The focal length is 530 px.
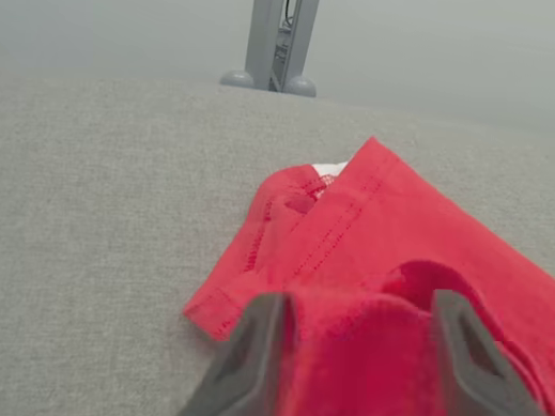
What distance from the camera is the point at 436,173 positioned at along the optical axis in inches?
12.53

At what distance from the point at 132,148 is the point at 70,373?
13.3 cm

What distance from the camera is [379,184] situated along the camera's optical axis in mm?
250

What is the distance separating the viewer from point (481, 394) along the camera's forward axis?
0.077m

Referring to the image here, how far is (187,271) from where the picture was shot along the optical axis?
0.718ft

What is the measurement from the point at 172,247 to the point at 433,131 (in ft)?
0.740

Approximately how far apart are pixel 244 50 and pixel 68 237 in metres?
0.459

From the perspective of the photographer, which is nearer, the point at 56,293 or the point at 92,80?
the point at 56,293

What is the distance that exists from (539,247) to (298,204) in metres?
0.141

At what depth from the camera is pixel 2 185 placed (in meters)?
0.244

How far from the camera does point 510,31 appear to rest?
63.2 cm

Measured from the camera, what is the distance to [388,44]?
0.644 meters

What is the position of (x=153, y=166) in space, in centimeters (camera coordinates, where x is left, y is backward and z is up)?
(5.9, -27.3, 2.0)

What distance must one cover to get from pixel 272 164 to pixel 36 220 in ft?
0.381

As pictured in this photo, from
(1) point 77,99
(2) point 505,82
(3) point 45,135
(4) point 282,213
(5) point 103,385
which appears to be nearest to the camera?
(5) point 103,385

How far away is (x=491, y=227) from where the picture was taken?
0.917ft

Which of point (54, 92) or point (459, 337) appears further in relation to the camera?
point (54, 92)

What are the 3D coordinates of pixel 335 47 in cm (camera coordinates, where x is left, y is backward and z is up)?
(-7.2, -64.7, 19.3)

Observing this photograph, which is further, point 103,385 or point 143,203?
point 143,203

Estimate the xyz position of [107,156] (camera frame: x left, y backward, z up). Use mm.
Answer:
(80, -274, 24)

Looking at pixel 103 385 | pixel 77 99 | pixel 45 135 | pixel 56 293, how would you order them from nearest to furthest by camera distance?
pixel 103 385, pixel 56 293, pixel 45 135, pixel 77 99

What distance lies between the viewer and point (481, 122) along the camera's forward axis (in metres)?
0.723

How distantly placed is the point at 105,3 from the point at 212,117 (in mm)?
335
